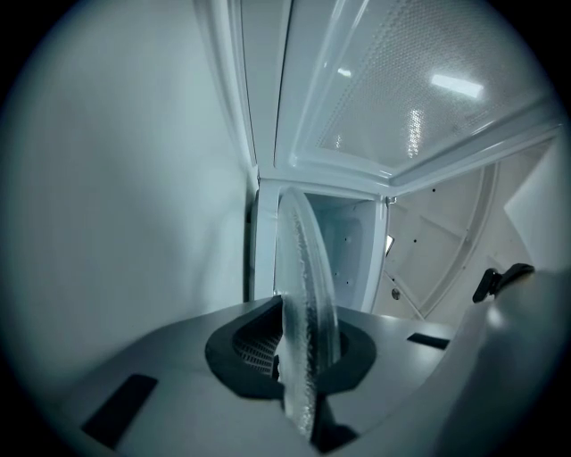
Estimate the distance from the camera to the point at [355, 161]. In centimeters, please. Roughly is fine. Leave out the unit.
=> 14
From the camera, how far is the point at [296, 125] in centimeters? Roughly is fine. Leave out the unit.
=> 9
does the point at [353, 113] exceed 20 cm in distance from the camera
=> no
Which object lies further away from the lens, the point at [383, 226] or the point at [384, 299]?
=> point at [384, 299]
I want to know how far the point at [387, 286] is from the camera. In centimeters, please. Roughly is fine. Leave out the unit.
=> 232
How far from the camera would you say the point at [365, 299] is in centimeters? Roughly is fine. Leave out the unit.
=> 21
